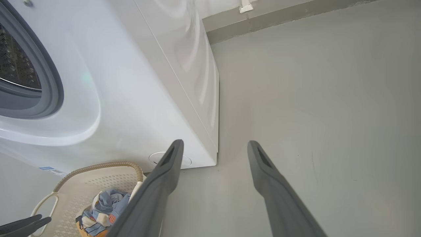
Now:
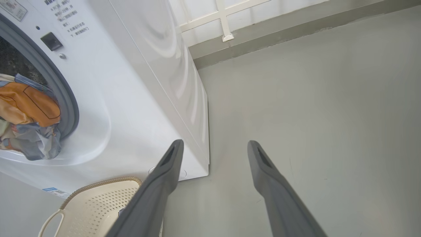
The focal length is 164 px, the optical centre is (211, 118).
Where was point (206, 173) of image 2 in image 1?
[214, 163]
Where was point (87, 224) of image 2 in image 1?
[84, 207]
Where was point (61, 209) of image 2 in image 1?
[55, 192]
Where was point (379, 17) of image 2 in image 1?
out of view
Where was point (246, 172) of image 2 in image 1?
hidden
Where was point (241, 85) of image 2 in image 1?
[258, 64]
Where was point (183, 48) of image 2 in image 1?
[194, 12]
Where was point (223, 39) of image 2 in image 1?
[241, 10]
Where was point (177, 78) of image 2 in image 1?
[185, 47]
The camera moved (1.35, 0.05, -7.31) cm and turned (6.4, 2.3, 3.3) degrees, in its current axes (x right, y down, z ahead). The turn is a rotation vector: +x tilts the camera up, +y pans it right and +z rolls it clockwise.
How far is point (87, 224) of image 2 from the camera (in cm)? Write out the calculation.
Match in image 1: (84, 207)
Lens distortion: too large to triangulate
Depth by eye: about 46.5 cm
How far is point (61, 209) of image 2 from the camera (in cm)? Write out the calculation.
Match in image 1: (55, 192)
Lens distortion: too large to triangulate
Depth by eye: about 42.3 cm
